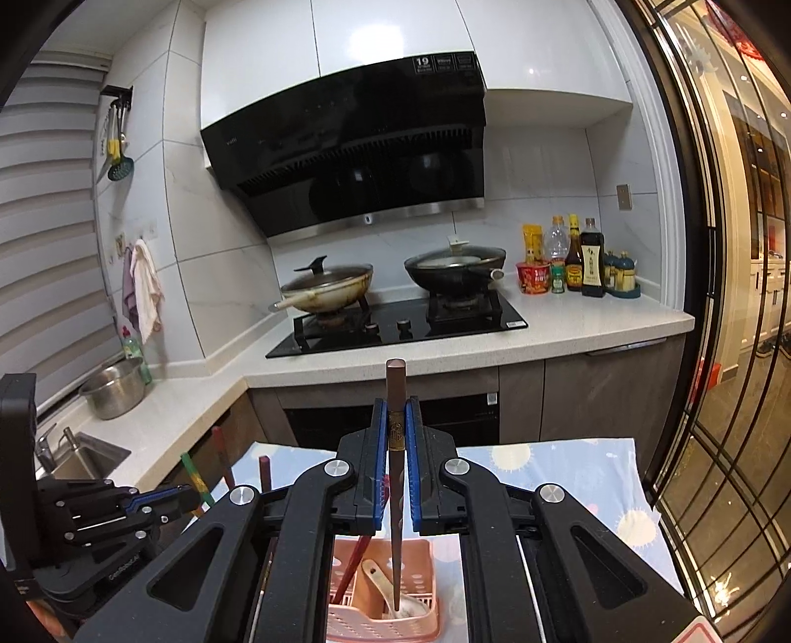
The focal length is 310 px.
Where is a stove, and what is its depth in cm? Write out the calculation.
Location: (361, 333)
Endpoints: (293, 330), (511, 306)
Apparent span = sqrt((511 - 293)**2 + (330 - 306)**2) = 219 px
Actual span ~ 70.0 cm
Distance = focal length * actual span / apparent span = 310 * 70.0 / 219 = 99.1 cm
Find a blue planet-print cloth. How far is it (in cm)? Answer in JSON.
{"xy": [597, 472], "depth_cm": 34.6}
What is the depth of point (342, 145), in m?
0.774
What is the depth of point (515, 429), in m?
0.758
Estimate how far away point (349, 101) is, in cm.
67.8
